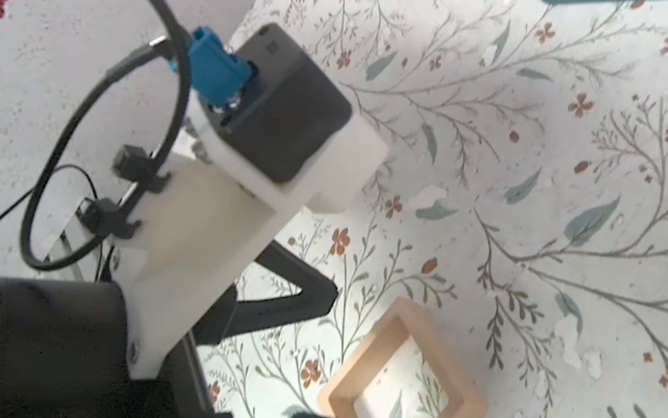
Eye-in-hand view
Looking through the camera, pixel (x=358, y=127) is about 17.5 centimetres away.
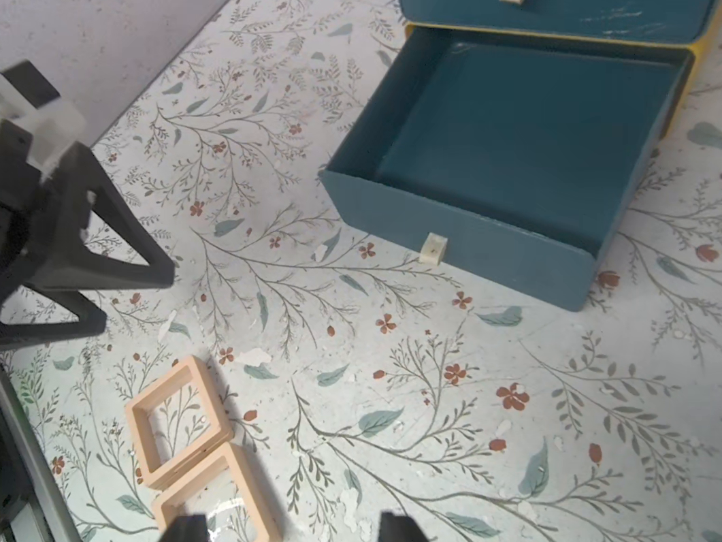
Looking through the camera, pixel (x=556, y=262) is about 27.7 centimetres away.
